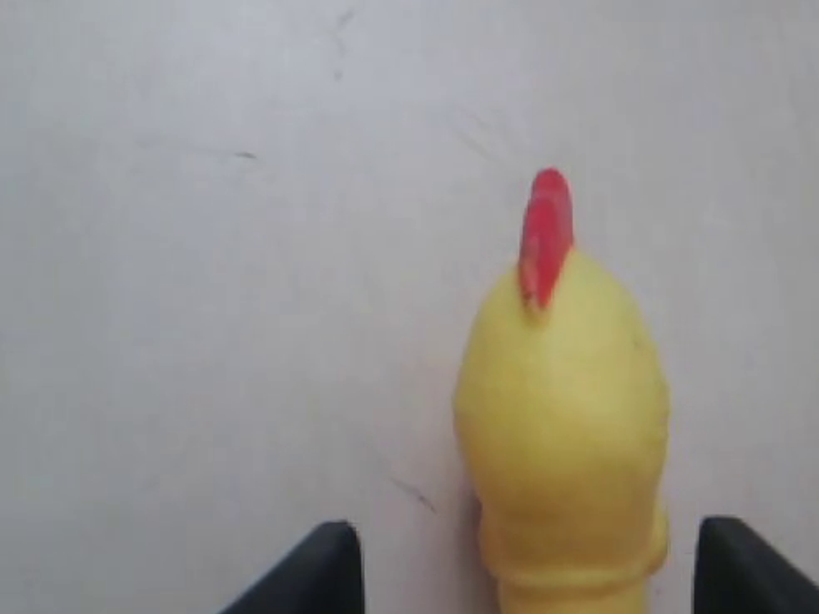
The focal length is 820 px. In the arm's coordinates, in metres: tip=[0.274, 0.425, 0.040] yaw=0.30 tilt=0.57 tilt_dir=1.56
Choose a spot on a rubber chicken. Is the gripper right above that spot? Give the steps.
Rubber chicken: pixel (563, 393)
Going straight down, the gripper lands at: (508, 569)
Error right in the picture ≈ 0.005 m
Error up in the picture ≈ 0.028 m
Picture right, in the arm's axes = (cos(yaw), sin(yaw)) = (cos(0.30), sin(0.30)) = (0.955, 0.296)
Picture up, in the arm's axes = (-sin(yaw), cos(yaw)) = (-0.296, 0.955)
Move = error right * picture right + error up * picture up = 0.005 * (0.955, 0.296) + 0.028 * (-0.296, 0.955) = (-0.004, 0.028) m
Goal = tip + move = (0.274, 0.425) + (-0.004, 0.028) = (0.270, 0.453) m
Length of the move = sqrt((-0.004)^2 + 0.028^2) = 0.028 m
Lined up (within 0.02 m)? 0.028 >= 0.02, so no
